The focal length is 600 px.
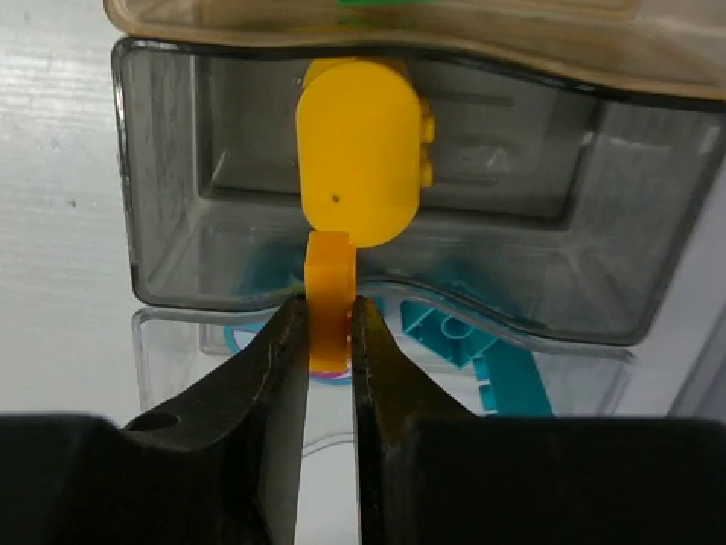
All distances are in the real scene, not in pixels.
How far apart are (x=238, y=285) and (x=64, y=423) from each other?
22.0cm

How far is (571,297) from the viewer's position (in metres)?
0.218

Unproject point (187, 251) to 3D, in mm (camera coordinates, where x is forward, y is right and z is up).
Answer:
(218, -64, 8)

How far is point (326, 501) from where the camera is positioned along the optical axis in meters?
0.338

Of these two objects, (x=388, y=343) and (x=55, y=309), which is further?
(x=55, y=309)

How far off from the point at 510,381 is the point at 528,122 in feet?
0.316

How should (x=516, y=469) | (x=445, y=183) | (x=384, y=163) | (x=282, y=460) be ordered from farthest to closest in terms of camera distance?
(x=445, y=183) > (x=384, y=163) > (x=282, y=460) > (x=516, y=469)

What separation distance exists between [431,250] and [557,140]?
6.4 centimetres

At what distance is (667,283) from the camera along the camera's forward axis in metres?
0.179

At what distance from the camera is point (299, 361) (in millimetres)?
120

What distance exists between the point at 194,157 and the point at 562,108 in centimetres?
13.7

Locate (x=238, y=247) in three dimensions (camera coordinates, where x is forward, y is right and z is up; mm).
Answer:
(244, -51, 10)

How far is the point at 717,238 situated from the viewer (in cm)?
24.9

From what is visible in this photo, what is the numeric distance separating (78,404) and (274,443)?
243 mm

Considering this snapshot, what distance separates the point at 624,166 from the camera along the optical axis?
0.673ft

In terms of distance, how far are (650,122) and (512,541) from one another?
7.48 inches

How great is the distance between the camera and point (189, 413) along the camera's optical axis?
0.079 meters

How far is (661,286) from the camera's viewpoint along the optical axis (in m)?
0.180

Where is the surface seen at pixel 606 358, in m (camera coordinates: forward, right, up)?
(0.199, 0.080, -0.028)

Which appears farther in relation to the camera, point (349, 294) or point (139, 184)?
point (139, 184)

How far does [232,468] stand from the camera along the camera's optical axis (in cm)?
6.0

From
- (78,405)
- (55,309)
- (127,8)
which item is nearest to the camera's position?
(127,8)

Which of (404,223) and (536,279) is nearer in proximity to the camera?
(404,223)
